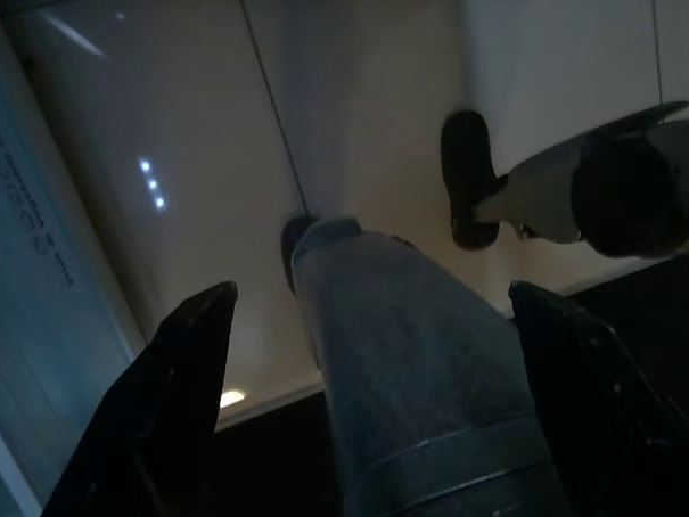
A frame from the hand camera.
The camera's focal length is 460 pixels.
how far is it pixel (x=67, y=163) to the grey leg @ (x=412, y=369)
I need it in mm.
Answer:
518 millimetres
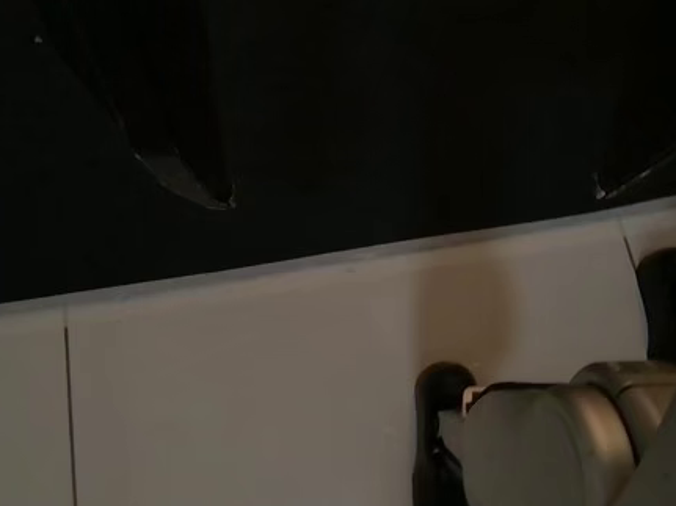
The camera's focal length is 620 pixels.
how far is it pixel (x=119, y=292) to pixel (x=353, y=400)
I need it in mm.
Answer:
248 millimetres
